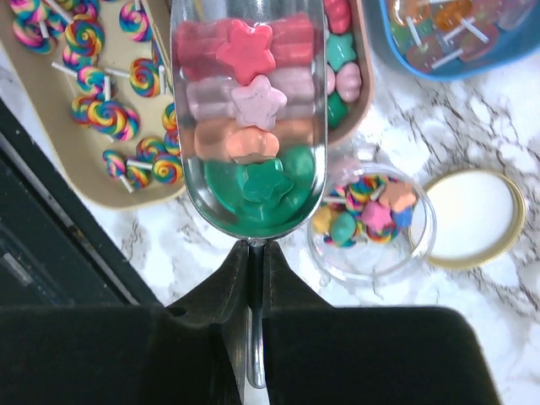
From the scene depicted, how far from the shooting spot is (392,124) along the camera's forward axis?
24.5 centimetres

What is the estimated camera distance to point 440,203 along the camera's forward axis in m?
0.26

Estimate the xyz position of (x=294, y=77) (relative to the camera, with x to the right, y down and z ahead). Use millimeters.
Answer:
(8, -47, 122)

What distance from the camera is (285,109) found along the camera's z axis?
124 mm

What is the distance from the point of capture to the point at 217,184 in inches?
5.05

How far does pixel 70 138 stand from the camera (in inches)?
9.52

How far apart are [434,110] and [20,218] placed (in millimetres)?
365

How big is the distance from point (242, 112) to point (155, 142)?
0.15m

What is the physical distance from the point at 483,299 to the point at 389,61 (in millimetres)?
224

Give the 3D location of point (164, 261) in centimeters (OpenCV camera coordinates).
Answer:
(-10.0, 5.3, 30.6)

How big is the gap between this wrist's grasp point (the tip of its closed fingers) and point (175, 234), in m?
0.17

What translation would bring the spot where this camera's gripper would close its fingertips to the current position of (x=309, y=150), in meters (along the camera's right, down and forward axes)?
(0.020, -0.040, -0.024)

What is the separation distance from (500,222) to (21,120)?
1.306 feet

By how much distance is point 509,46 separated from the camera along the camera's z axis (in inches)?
7.72

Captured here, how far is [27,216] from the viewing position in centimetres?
30.1

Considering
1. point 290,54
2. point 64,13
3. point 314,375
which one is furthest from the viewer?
point 64,13

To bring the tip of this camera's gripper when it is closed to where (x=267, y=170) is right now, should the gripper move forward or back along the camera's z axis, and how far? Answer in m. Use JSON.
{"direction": "back", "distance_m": 0.024}

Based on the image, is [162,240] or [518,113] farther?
[162,240]

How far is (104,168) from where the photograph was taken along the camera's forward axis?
0.27m

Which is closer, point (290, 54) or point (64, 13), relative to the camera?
point (290, 54)

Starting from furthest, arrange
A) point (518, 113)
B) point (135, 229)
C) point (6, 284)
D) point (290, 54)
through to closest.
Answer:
point (6, 284) > point (135, 229) > point (518, 113) > point (290, 54)

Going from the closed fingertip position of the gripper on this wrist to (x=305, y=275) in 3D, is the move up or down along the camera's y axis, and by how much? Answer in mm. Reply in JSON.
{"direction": "down", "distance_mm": 44}

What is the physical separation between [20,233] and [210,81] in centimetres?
29.2

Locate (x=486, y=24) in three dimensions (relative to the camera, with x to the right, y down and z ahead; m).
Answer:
(0.132, -0.111, 0.202)

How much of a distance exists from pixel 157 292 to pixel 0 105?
0.21m

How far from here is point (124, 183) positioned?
25.9cm

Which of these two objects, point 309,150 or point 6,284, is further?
point 6,284
